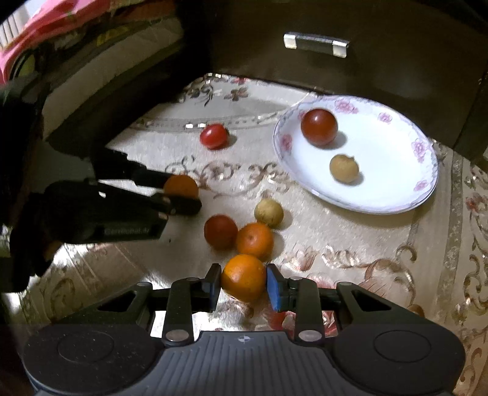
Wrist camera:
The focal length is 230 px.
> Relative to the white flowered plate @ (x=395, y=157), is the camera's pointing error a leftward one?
Yes
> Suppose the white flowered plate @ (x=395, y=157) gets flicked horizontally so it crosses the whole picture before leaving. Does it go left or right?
Left
